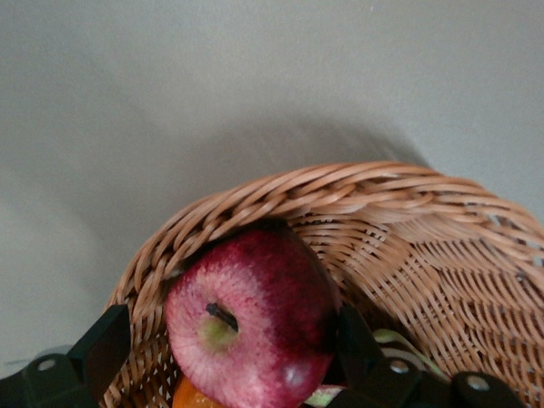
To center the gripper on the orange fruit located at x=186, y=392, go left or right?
left
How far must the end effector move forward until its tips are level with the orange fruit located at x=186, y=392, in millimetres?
approx. 7 millimetres
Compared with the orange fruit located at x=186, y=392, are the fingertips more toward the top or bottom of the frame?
top
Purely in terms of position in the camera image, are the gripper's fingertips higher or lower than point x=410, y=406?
higher
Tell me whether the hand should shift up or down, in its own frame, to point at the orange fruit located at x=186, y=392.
down
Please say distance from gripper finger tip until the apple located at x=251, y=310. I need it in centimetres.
approx. 4.1 centimetres
